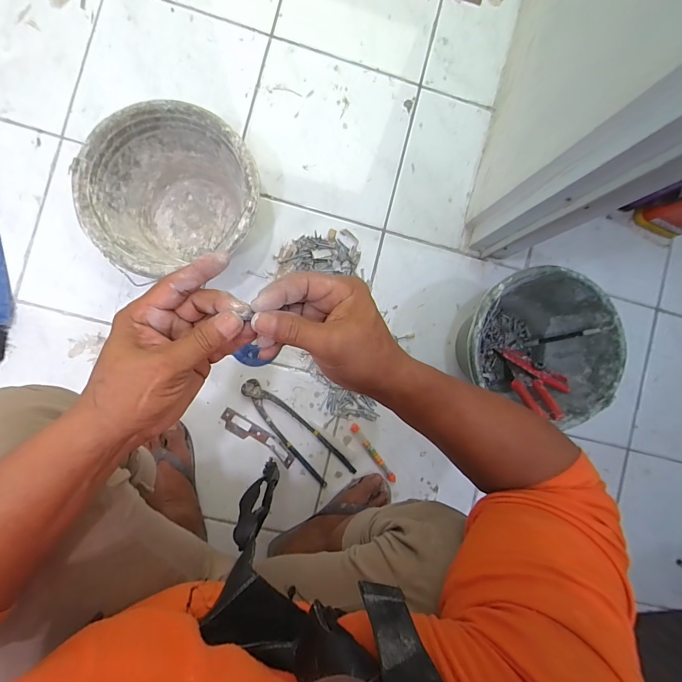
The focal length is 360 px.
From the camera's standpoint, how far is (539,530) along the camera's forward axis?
0.29 meters

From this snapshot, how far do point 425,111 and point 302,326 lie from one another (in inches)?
25.11

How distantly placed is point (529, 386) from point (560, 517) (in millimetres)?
346

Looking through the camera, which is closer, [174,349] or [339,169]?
[174,349]

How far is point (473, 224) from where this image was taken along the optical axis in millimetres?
676

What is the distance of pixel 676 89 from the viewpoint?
324mm

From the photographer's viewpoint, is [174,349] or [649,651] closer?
[174,349]

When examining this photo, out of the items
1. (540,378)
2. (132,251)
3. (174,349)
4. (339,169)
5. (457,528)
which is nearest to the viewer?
(174,349)

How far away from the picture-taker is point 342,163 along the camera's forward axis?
0.68 meters

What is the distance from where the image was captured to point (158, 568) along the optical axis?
1.214 feet

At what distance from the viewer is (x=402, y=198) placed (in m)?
0.69

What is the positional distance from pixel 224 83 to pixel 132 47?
16.5 centimetres

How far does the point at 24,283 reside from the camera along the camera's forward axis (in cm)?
61.6

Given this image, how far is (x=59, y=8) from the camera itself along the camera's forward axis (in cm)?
62.5

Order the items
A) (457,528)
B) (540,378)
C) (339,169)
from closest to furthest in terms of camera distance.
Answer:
(457,528)
(540,378)
(339,169)

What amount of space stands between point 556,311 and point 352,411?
40.2 centimetres

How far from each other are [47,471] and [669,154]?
57.8 centimetres

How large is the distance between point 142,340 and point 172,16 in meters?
0.72

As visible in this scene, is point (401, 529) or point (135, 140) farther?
point (135, 140)

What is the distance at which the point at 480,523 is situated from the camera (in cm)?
30.4

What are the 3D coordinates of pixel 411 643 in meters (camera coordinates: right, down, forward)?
(0.046, 0.196, 0.232)

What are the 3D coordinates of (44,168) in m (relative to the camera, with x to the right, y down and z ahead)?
(-0.513, -0.299, 0.619)

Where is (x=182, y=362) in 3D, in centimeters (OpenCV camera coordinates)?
(-10.9, 1.5, 24.5)
